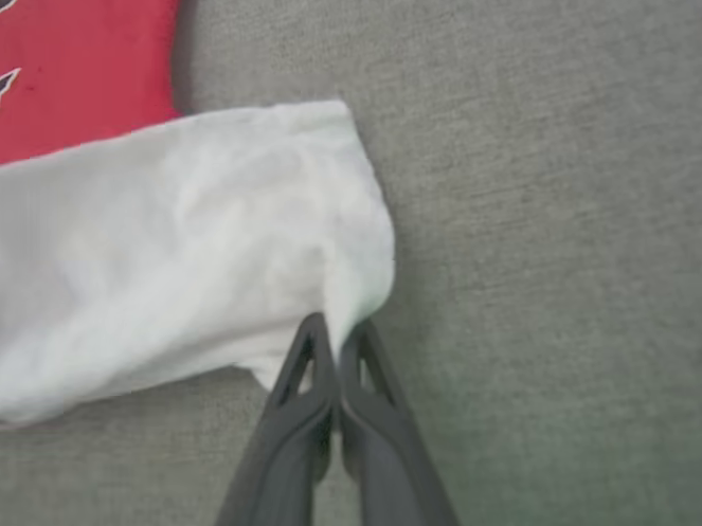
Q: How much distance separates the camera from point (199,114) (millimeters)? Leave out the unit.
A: 157
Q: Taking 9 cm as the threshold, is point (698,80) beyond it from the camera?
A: yes
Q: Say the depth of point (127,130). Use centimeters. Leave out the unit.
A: 15.7
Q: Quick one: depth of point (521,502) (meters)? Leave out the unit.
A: 0.094
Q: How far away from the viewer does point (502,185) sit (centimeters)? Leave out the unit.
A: 12.2
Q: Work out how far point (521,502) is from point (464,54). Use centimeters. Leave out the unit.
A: 11.1
